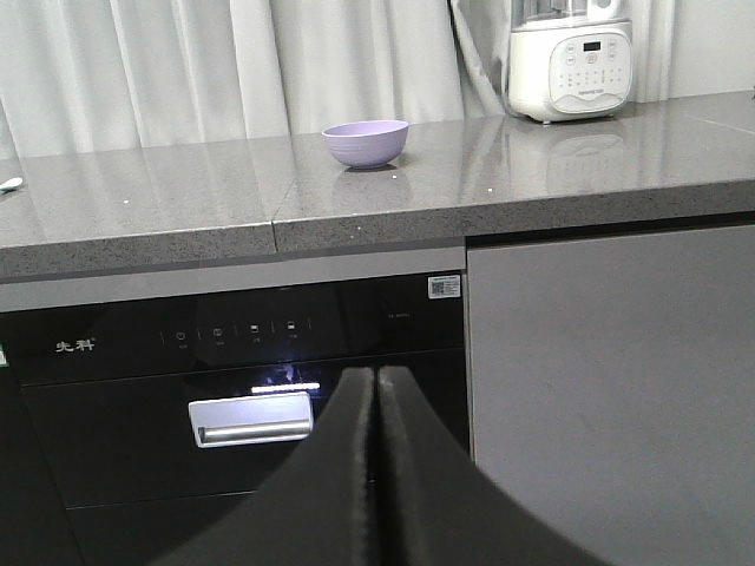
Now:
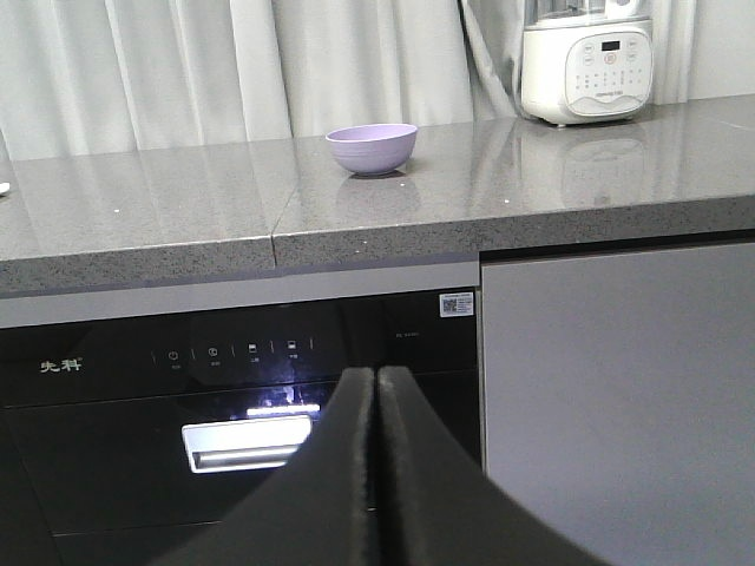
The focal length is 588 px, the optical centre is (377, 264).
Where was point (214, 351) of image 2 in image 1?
[218, 332]
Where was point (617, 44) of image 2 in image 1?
[598, 44]
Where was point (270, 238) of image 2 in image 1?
[271, 225]
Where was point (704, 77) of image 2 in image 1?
[683, 76]
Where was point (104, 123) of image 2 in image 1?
[109, 121]
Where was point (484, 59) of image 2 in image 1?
[473, 59]
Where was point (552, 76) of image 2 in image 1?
[537, 75]
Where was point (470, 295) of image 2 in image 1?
[456, 278]
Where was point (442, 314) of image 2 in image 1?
[431, 295]
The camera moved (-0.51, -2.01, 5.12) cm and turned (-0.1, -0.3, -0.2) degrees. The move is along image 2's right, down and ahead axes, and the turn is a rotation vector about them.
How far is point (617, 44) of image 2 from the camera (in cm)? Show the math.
In image 1: (598, 44)
Lens distortion: small
With the camera's turn undone = (598, 44) rotated by (0.1, 0.3, 0.2) degrees = (602, 43)
Disparity in x = 602 - 617 = -15 px
Pixels from centre = 602 - 377 = 225 px
Depth = (focal length × move right - pixels from centre × move ahead) / disparity = (588 × (-0.51) - 225 × 5.12) / (-15) = (-299.88 - 1152) / (-15) = -1451.88 / (-15) = 96.8 cm
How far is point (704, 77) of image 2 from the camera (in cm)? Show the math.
In image 1: (683, 76)
Lens distortion: small
With the camera's turn undone = (683, 76) rotated by (0.1, 0.3, 0.2) degrees = (688, 75)
Disparity in x = 688 - 704 = -16 px
Pixels from centre = 688 - 377 = 311 px
Depth = (focal length × move right - pixels from centre × move ahead) / disparity = (588 × (-0.51) - 311 × 5.12) / (-16) = (-299.88 - 1592.32) / (-16) = -1892.2 / (-16) = 118.3 cm
